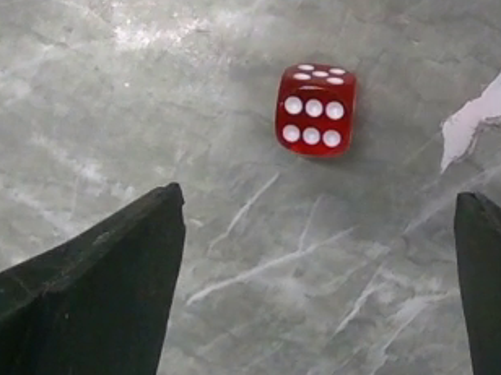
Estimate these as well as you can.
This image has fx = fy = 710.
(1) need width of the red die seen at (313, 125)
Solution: Roughly 0.017 meters.
